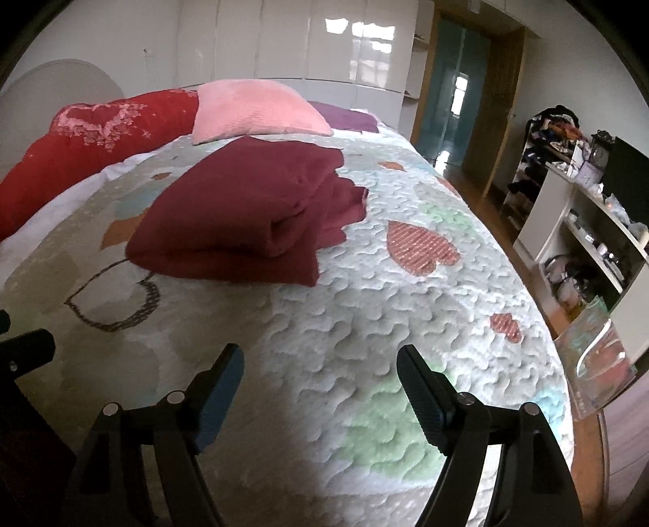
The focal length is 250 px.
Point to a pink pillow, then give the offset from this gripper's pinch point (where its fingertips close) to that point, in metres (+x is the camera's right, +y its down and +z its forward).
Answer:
(256, 108), offset (-0.176, -0.506, 0.417)

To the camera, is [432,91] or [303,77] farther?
[432,91]

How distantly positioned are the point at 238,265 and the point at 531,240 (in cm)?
170.9

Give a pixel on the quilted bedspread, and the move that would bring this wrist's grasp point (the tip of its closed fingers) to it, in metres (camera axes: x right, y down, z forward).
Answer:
[365,324], offset (0.033, -0.003, 0.054)

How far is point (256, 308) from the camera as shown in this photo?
7.27 inches

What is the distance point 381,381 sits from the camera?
15.0cm

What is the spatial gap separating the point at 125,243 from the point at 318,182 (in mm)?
233

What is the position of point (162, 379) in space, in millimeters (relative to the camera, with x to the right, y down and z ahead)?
(-106, 67, 133)

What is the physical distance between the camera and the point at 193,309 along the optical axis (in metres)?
0.177

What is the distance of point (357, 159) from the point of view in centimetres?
46.5

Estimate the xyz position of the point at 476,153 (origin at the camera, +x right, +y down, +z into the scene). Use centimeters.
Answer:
(176.3, -143.1, 214.7)

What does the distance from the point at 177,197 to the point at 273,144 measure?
17.0cm

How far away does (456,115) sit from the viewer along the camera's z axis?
222.4 centimetres

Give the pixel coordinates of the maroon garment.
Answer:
(243,219)

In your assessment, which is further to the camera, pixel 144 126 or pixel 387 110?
pixel 387 110

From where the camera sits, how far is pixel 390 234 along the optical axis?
27.2 cm

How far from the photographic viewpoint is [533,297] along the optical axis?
3.339 ft

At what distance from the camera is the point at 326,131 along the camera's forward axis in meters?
0.644

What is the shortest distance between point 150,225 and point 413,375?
22.4 cm

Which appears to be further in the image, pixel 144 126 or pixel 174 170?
pixel 144 126
